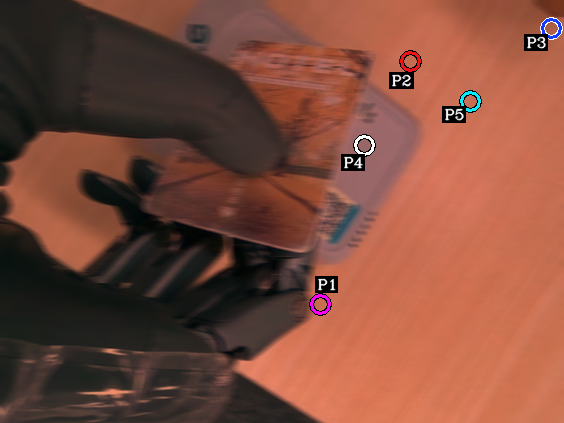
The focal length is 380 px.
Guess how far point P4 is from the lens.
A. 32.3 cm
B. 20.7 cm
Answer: B. 20.7 cm
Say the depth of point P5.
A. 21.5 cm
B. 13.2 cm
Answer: A. 21.5 cm
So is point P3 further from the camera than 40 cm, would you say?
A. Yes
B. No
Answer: B. No
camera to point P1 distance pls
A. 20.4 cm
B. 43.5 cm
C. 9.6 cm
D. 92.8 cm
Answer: A. 20.4 cm
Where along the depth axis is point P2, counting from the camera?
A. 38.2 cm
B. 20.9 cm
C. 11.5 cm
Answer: B. 20.9 cm
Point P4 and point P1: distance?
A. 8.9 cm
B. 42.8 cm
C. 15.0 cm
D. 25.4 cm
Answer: A. 8.9 cm
